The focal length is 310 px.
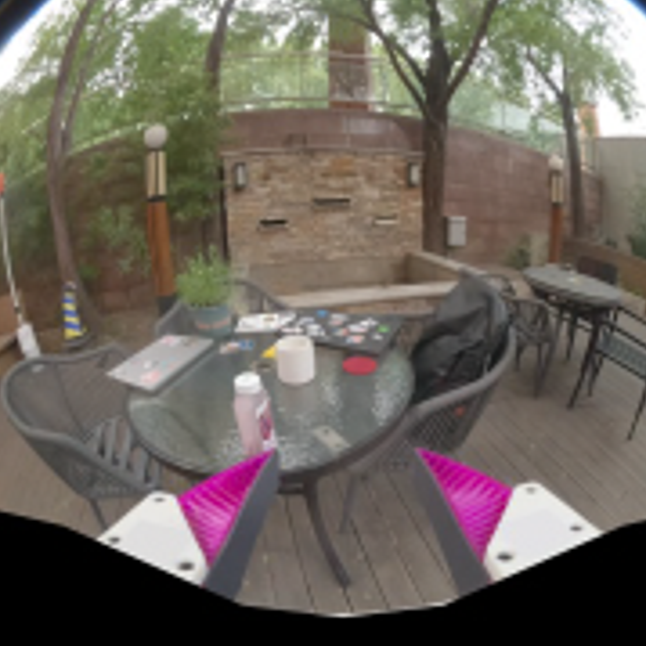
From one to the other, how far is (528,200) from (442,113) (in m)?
2.29

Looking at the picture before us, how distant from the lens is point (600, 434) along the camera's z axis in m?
1.19

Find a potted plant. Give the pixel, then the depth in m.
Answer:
(207,290), 0.962 m

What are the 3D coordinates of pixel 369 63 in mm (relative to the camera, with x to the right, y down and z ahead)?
(569, -3654, 3221)

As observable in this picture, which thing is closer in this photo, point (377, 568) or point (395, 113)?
point (377, 568)

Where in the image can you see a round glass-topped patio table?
[211,409]

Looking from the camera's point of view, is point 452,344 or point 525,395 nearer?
point 452,344

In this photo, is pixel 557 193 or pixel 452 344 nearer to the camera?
pixel 452 344

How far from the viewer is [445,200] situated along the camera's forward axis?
4014 millimetres

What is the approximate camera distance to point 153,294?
3238 millimetres

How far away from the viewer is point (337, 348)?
90.4 centimetres

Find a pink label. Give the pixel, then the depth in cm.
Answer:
(265,427), 43.5 cm

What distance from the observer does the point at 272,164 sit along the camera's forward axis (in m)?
3.50

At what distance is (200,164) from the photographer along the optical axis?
274.1 centimetres

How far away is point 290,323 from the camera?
41.07 inches

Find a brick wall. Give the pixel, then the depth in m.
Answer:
[337,200], 3.806 m

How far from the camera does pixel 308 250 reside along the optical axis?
3.99 m

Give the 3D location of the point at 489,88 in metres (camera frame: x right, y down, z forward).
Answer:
(2.522, -3.762, 3.355)

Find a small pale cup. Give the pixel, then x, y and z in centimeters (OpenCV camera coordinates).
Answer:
(297, 362), at (-6.0, 9.2, 73.4)

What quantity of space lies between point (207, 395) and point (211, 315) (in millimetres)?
379

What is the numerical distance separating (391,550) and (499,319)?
2.653ft

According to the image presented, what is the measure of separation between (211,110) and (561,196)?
463.0 centimetres
